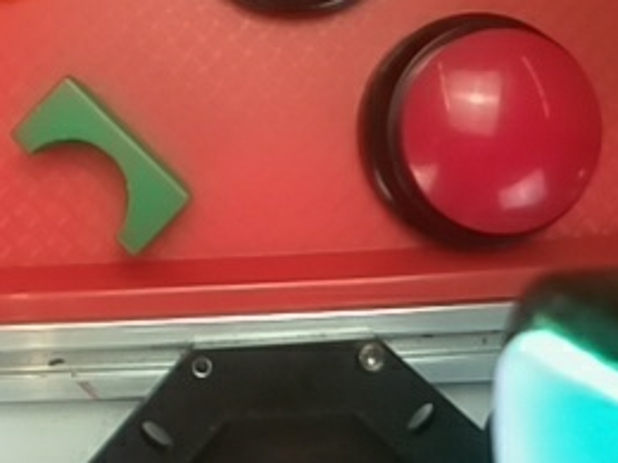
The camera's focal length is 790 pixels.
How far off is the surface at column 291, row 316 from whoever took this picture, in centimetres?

29.7

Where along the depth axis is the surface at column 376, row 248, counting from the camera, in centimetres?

30.5

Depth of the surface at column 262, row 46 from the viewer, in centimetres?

29.5

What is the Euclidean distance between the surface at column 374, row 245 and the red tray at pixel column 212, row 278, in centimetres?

6.3

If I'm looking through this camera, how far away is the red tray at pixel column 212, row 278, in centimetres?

29.0

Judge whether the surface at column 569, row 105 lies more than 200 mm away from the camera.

yes

